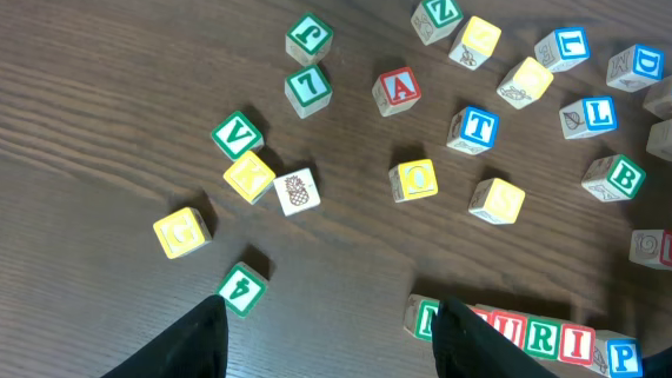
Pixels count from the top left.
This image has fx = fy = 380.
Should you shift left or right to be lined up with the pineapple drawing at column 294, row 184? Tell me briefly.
Left, as far as I can tell.
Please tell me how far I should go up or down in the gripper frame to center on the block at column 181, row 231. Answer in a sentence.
The up/down offset of the block at column 181, row 231 from the tool axis, in gripper coordinates, is 88 mm down.
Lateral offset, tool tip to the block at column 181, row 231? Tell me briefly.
About 110 mm left.
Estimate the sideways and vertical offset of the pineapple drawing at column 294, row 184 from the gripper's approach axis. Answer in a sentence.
It's 25 mm left and 62 mm down in the gripper's frame.
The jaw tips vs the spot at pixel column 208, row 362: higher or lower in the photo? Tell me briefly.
The jaw tips are higher in the photo.
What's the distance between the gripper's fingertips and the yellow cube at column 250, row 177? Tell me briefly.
Something like 216 mm.
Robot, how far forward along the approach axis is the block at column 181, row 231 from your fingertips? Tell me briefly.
Around 172 mm to go.
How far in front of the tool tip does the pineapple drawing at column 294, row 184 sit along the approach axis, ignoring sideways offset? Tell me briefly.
About 200 mm.
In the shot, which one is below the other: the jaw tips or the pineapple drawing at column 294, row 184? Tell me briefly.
The jaw tips appear below the pineapple drawing at column 294, row 184 in the shot.
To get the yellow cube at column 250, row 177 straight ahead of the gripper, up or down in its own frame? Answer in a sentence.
To aim directly at the yellow cube at column 250, row 177, the end effector must shift, in its own frame, down.
